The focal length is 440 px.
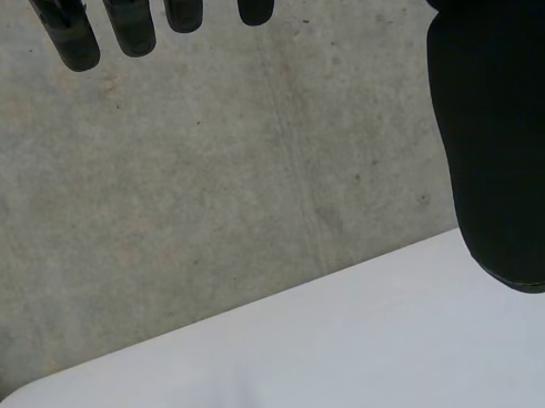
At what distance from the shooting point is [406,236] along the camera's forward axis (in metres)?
0.801

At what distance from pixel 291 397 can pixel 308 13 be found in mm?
562

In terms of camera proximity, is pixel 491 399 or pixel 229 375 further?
pixel 229 375

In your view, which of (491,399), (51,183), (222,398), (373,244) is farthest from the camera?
(373,244)

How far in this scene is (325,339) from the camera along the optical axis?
584 mm

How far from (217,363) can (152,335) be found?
0.179 metres

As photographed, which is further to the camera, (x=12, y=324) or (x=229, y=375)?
(x=12, y=324)

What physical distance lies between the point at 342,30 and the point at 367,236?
358 millimetres

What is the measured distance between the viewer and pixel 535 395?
0.408 metres

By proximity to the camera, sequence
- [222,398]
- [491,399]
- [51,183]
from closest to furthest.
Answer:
1. [491,399]
2. [222,398]
3. [51,183]

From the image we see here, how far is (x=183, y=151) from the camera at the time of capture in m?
0.691

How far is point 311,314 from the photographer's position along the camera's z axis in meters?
0.661

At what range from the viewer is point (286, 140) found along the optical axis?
722 millimetres

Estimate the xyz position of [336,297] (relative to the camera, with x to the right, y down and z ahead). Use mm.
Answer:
(101, 147, 688)

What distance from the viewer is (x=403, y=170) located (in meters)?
0.776

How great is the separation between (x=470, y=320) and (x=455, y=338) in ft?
0.135

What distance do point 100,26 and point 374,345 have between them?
588mm

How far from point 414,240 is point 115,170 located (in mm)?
535

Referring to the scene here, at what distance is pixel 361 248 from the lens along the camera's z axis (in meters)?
0.786

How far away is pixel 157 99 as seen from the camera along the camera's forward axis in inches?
26.31

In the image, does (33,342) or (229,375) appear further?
(33,342)

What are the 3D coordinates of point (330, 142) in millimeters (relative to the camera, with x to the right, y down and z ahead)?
(98, -105, 739)

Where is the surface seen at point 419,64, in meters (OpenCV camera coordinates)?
(0.255, -0.242, 0.747)
